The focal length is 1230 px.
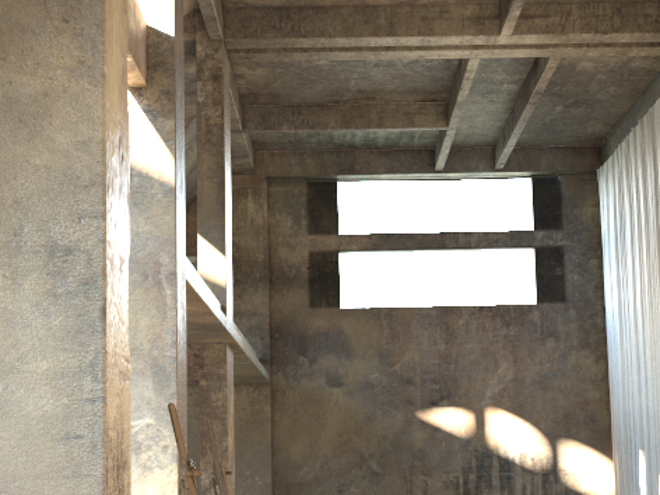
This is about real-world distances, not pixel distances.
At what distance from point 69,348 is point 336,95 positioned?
66.6 feet

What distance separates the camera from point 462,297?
188 ft

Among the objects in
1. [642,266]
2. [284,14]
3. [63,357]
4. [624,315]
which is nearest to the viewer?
[63,357]

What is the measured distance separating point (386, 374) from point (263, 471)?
3675 mm

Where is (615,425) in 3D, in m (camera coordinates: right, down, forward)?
(6.43, 4.01, 27.21)

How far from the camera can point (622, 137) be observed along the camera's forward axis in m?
27.1

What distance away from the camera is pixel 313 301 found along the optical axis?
29.2m

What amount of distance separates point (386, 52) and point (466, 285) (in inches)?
1455

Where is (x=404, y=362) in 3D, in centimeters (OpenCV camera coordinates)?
(177, 273, 2886)

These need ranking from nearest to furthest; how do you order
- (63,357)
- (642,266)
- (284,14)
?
(63,357) < (284,14) < (642,266)

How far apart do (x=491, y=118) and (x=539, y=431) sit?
7.44 m

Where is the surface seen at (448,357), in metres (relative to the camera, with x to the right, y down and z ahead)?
(2.80, 2.60, 28.89)

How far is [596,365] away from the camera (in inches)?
1135

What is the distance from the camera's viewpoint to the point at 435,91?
25057 millimetres

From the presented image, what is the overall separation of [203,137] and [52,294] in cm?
1491

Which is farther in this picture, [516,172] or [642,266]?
[516,172]

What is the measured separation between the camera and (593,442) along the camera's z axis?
93.5ft

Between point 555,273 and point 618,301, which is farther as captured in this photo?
point 555,273

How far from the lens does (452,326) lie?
95.2ft

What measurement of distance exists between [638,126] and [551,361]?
6460mm

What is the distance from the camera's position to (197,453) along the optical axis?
2821cm

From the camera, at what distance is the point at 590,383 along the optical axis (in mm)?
28745
